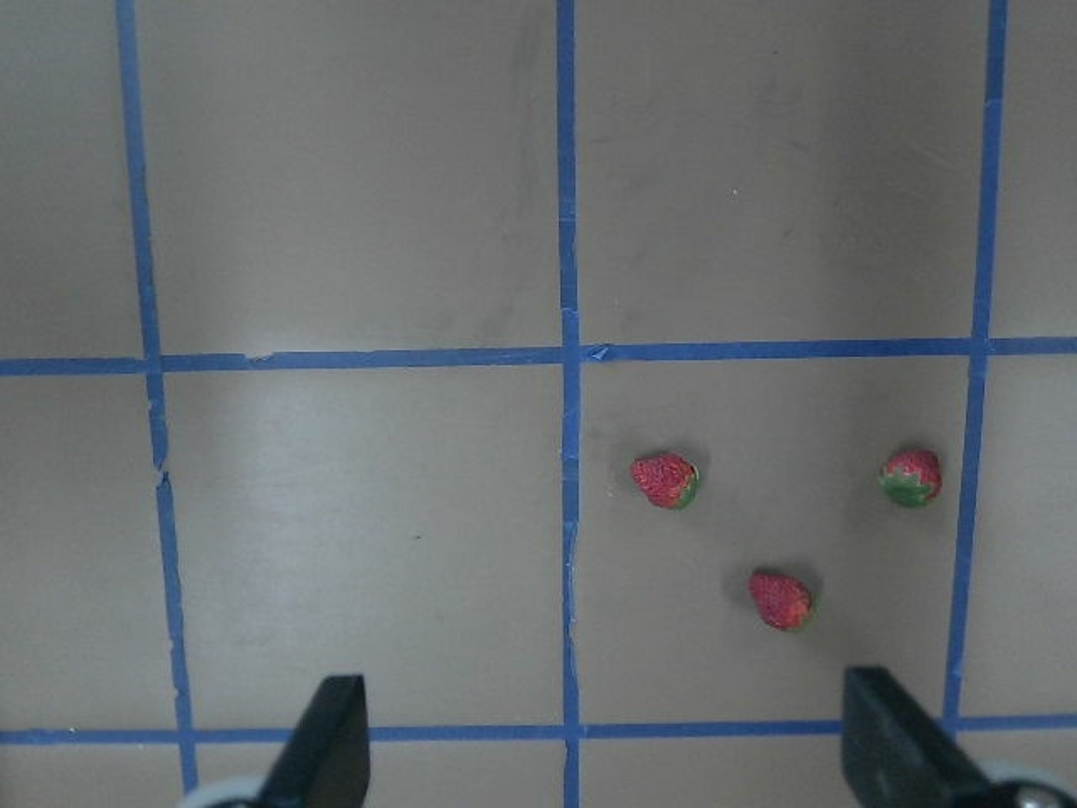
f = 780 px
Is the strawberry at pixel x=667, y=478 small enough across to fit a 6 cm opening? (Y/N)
Y

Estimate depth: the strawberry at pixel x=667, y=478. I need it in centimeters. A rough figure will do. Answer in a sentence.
The strawberry at pixel x=667, y=478 appears at a camera distance of 44 cm.

